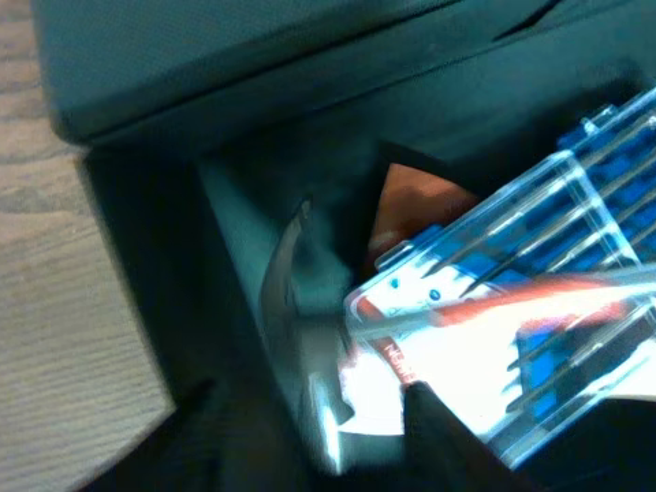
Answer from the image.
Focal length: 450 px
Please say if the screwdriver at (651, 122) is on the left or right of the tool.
right
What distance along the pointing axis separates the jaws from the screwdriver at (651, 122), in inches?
around 3.0 in
